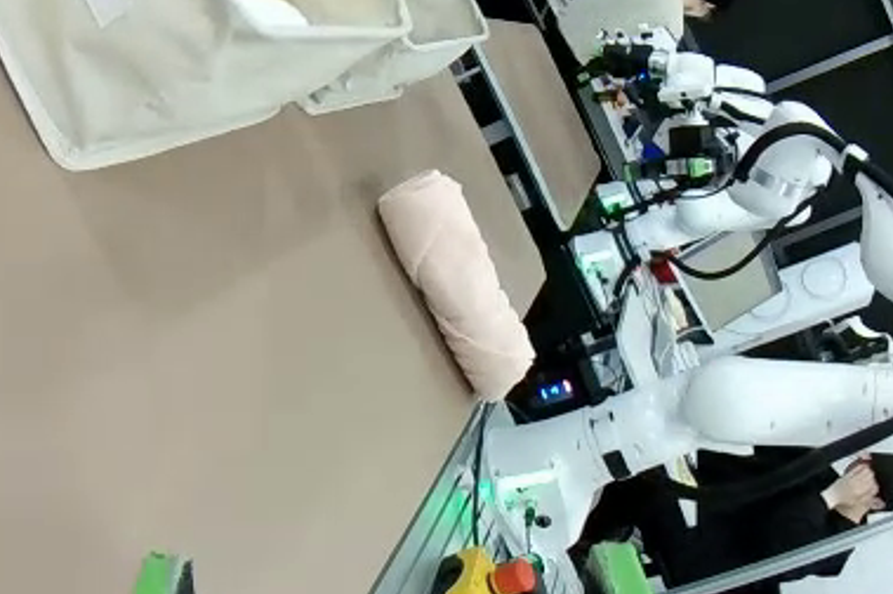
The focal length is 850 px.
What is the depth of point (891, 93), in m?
4.00
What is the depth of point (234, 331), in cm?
51.5
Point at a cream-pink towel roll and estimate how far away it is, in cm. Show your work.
Pixel: (425, 218)
Opposite edges: (409, 179), (505, 391)
Size in pixels = sqrt((505 - 409)**2 + (391 - 179)**2) = 233 px
True size ~ 21.5 cm
Distance = focal length * true size / size in pixels = 850 * 21.5 / 233 = 78.4 cm
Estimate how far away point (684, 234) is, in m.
2.05
